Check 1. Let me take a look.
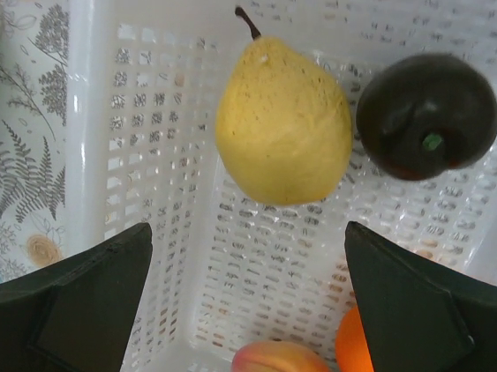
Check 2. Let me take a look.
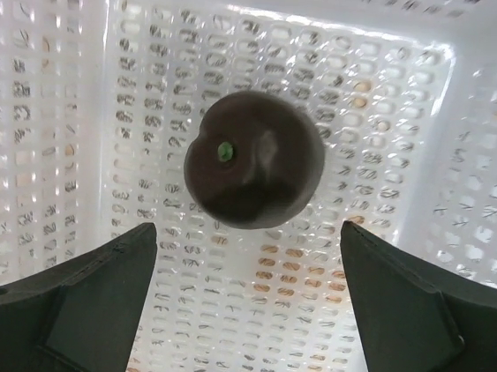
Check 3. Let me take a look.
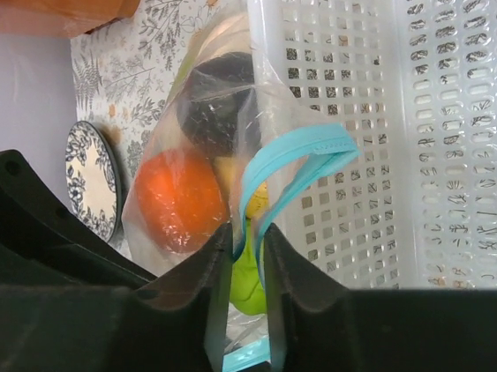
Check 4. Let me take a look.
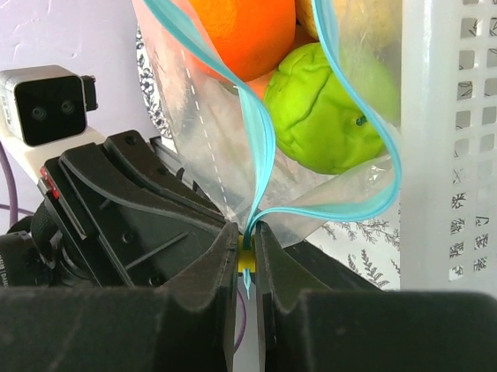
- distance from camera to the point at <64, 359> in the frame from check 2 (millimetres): 78
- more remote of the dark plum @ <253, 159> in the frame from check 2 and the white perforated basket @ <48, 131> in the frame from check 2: white perforated basket
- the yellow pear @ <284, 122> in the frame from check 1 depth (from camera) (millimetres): 159
